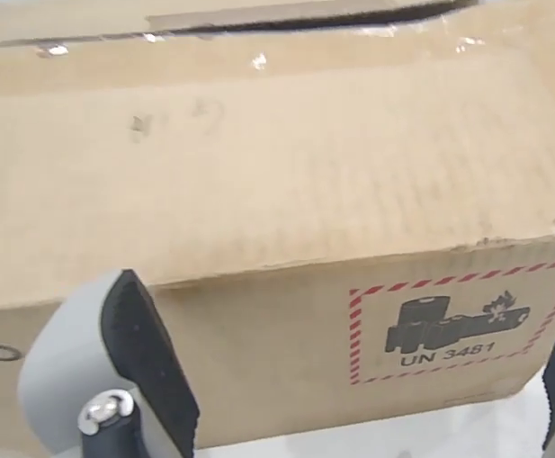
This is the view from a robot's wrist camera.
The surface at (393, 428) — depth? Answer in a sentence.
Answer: Along the camera's viewing axis, the surface at (393, 428) is 240 mm out.
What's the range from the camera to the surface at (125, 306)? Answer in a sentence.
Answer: The surface at (125, 306) has a depth from the camera of 103 mm.
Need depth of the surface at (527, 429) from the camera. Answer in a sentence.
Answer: The camera sees the surface at (527, 429) at a depth of 224 mm.
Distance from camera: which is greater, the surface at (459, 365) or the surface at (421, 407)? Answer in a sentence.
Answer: Comparing the surface at (421, 407) and the surface at (459, 365), the more distant object is the surface at (421, 407).
